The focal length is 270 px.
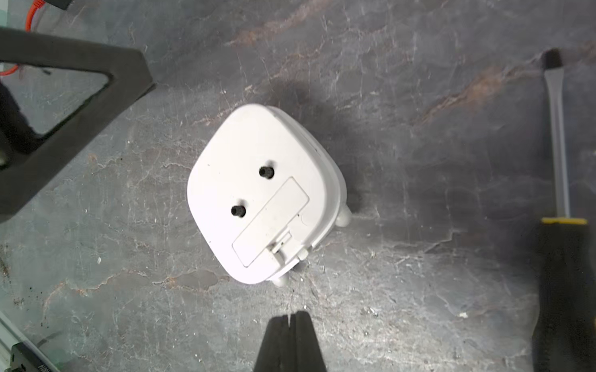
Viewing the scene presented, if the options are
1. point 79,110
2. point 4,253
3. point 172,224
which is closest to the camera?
point 79,110

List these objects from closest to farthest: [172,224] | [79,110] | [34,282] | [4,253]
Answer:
[79,110] → [172,224] → [34,282] → [4,253]

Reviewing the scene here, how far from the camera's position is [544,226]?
0.423 feet

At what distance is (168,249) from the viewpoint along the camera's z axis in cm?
24.7

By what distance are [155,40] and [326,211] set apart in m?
0.241

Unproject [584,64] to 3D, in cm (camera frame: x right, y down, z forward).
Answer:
(13.1, -5.2, 12.7)

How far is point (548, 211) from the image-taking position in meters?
0.133

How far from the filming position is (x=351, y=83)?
0.174 meters

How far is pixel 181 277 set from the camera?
0.239m

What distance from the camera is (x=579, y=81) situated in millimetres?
128

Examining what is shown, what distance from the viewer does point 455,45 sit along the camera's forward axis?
15.0 cm

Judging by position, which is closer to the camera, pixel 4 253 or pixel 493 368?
pixel 493 368

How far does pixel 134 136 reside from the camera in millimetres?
272

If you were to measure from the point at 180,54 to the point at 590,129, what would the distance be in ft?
0.928

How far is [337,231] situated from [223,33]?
0.579ft

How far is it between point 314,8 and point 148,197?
0.215 meters

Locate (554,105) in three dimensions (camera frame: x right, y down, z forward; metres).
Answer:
(0.121, -0.035, 0.131)

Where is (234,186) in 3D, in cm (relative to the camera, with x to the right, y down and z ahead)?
(-4.0, 0.0, 16.6)

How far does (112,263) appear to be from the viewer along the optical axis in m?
0.285

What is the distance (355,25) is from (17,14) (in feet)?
1.871

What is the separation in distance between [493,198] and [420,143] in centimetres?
4.4

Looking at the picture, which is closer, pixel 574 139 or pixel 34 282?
pixel 574 139

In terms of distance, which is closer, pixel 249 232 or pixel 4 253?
pixel 249 232
